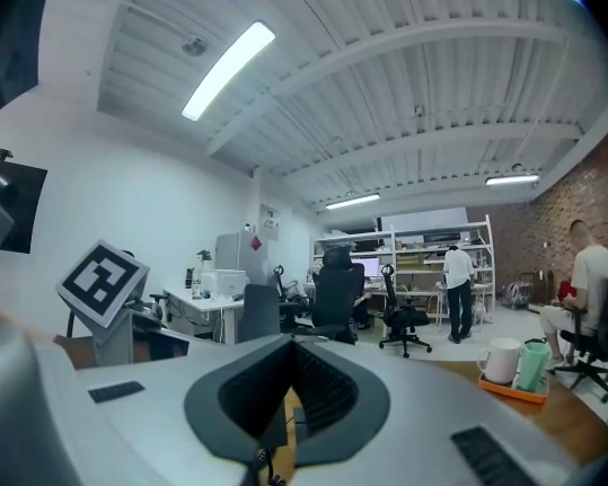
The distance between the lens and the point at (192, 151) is 2.06 m.
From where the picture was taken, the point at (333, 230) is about 5.03 m away.
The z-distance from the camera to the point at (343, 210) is 4.51 m.
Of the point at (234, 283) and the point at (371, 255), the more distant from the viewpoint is the point at (371, 255).
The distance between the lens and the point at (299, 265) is 3.72 m.
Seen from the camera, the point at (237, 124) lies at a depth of 1.77 m.
